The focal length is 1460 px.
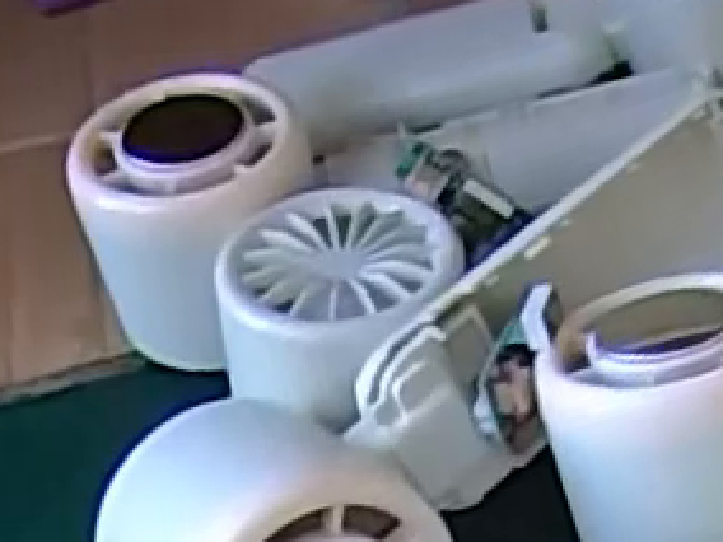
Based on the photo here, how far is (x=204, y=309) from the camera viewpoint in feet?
1.180

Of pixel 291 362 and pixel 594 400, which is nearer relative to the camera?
pixel 594 400

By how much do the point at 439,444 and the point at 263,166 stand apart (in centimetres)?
8.9

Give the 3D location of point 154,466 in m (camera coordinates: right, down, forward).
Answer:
(-0.041, 0.040, 0.305)

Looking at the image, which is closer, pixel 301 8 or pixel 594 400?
pixel 594 400

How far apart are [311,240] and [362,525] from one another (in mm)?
79

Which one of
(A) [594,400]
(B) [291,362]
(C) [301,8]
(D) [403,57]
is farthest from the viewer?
(C) [301,8]

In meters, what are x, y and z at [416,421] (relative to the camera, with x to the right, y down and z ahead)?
(0.011, 0.030, 0.297)

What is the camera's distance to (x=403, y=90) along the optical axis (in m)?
0.418

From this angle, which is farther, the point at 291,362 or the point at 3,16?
the point at 3,16

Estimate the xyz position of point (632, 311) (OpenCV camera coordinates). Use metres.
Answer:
(0.057, 0.009, 0.303)

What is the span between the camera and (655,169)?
0.308 m

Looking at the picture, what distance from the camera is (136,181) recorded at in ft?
1.139

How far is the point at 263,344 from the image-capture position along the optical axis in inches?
12.34

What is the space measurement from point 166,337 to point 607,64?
0.140m

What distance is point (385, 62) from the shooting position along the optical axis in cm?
42.6

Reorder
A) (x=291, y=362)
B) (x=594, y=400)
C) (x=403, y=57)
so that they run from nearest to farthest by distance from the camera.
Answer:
1. (x=594, y=400)
2. (x=291, y=362)
3. (x=403, y=57)

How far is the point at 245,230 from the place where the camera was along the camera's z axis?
1.106 feet

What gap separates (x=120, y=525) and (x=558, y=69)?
177 millimetres

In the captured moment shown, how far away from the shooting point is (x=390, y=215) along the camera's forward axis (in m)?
0.337

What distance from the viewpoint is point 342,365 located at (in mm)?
308

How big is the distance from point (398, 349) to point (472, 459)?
2.8 centimetres

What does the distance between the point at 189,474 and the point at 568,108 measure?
0.510ft
